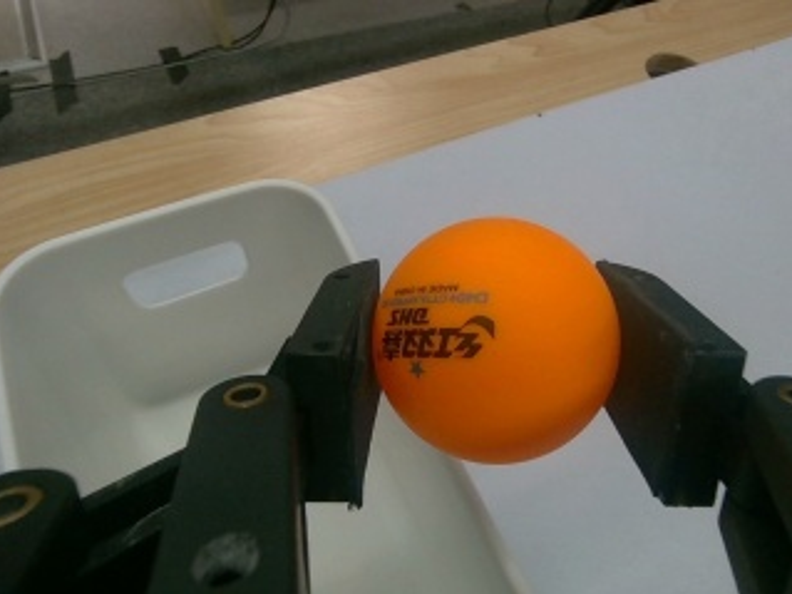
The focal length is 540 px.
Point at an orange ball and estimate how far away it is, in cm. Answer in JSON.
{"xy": [495, 316], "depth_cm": 8.2}
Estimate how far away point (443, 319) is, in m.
0.083
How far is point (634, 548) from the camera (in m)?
0.219
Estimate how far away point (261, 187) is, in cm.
17.5
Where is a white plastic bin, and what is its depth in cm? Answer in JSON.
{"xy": [147, 306], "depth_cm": 19.3}
